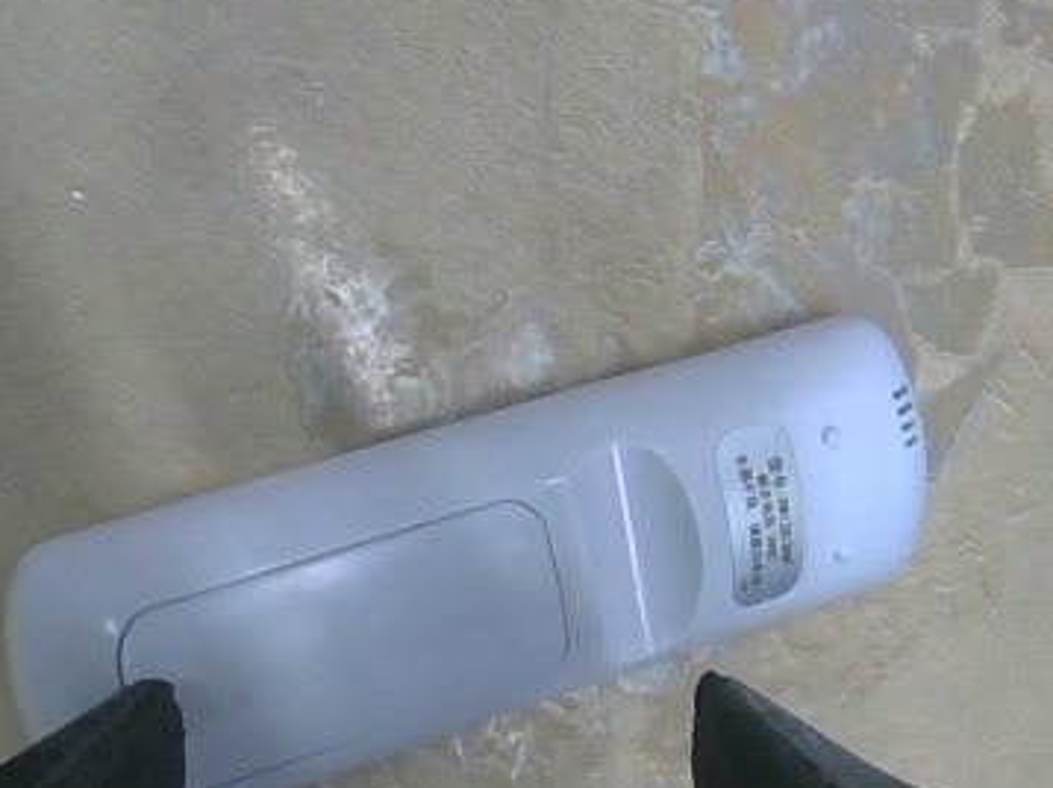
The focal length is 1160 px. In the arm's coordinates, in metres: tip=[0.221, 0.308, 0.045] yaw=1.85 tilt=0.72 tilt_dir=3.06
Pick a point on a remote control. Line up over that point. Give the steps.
Remote control: pixel (477, 574)
Spot straight below the gripper: (401, 669)
Error right in the picture ≈ 0.011 m
Error up in the picture ≈ 0.012 m
Picture right, in the arm's axes = (cos(yaw), sin(yaw)) = (cos(1.85), sin(1.85)) = (-0.276, 0.961)
Picture up, in the arm's axes = (-sin(yaw), cos(yaw)) = (-0.961, -0.276)
Move = error right × picture right + error up × picture up = 0.011 × (-0.276, 0.961) + 0.012 × (-0.961, -0.276) = (-0.015, 0.007) m
New position = tip + move = (0.221, 0.308) + (-0.015, 0.007) = (0.206, 0.315) m
Distance to move = √((-0.015)² + 0.007²) = 0.017 m
Lined up to begin with (within 0.02 m)? 0.017 < 0.02, so yes
